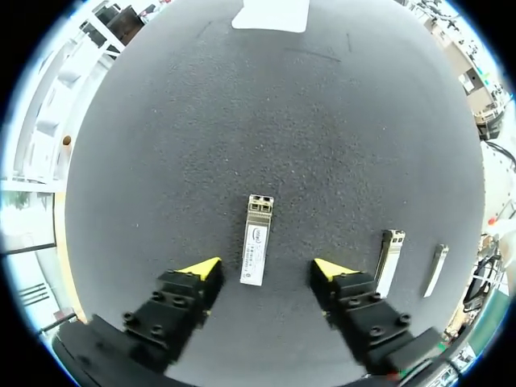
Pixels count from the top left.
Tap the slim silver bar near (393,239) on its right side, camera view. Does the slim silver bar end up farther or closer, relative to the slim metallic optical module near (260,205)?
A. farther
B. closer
B
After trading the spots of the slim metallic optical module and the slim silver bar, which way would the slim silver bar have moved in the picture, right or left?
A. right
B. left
B
